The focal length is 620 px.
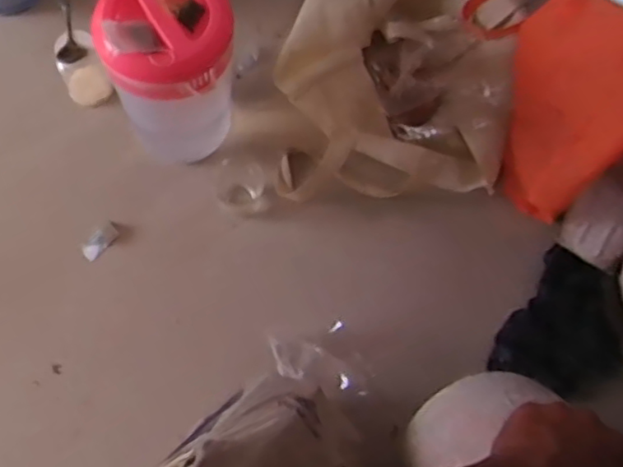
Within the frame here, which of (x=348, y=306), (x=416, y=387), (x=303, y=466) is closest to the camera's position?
(x=303, y=466)

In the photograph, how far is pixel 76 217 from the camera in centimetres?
83.5

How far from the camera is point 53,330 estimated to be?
0.79 meters

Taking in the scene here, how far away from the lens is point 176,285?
2.717 ft

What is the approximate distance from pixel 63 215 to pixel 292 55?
393 millimetres

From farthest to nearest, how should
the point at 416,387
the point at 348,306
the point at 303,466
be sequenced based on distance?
the point at 348,306 > the point at 416,387 > the point at 303,466

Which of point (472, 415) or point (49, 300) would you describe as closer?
point (472, 415)

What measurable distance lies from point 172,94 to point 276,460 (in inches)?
14.92

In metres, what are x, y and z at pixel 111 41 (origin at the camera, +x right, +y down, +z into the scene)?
(-0.211, -0.202, 0.618)

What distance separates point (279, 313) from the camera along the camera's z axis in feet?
2.78

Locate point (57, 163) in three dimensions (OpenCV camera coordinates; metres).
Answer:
(-0.365, -0.099, 0.853)

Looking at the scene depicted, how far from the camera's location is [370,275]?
86.0 centimetres

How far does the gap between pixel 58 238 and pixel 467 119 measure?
1.897 ft

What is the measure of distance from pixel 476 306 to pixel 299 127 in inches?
13.21

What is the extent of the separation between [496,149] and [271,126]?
30.3cm

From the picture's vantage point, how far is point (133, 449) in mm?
782

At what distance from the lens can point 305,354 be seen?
2.621 ft

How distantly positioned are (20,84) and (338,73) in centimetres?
48.4

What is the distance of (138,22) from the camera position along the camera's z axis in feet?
2.06

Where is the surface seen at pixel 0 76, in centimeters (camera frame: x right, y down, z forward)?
(-47.9, -24.0, 88.8)

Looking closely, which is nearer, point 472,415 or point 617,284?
point 472,415

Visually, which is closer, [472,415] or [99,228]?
[472,415]

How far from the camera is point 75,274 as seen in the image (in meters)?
0.82
